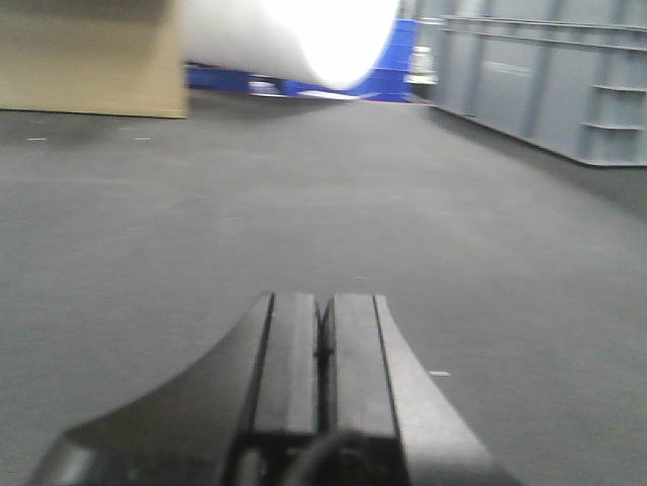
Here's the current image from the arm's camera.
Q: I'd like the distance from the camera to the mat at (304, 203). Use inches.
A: 23.4in.
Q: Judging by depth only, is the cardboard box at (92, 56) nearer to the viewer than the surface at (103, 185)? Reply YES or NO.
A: NO.
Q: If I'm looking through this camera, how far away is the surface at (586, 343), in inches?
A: 14.8in.
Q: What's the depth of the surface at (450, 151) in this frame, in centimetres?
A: 89.3cm.
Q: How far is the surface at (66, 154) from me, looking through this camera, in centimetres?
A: 69.1cm.
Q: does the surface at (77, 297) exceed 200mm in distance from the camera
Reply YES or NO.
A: YES.
